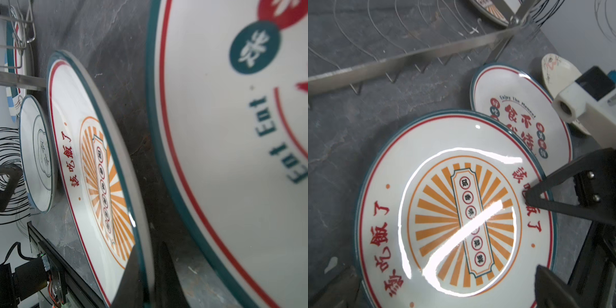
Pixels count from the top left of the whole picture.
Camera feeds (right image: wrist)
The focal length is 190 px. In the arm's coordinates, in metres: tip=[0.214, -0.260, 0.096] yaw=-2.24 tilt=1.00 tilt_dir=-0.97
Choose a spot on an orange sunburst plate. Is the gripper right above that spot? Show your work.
Orange sunburst plate: at (453, 223)
Going straight down, the gripper lands at: (407, 273)
Offset right in the image ≈ 0.039 m
Offset up in the image ≈ 0.039 m
Image right, in the arm's axes = (cos(yaw), sin(yaw)) = (cos(-2.24), sin(-2.24)) = (-0.620, -0.784)
Image up, in the arm's axes = (-sin(yaw), cos(yaw)) = (0.784, -0.620)
Move = offset right × image right + offset up × image up = 0.039 × (-0.620, -0.784) + 0.039 × (0.784, -0.620) = (0.006, -0.055) m
Goal = tip + move = (0.214, -0.260) + (0.006, -0.055) = (0.220, -0.315) m
Length of the move = √(0.006² + (-0.055)²) = 0.055 m
Lined up (within 0.02 m)? 0.055 ≥ 0.02, so no
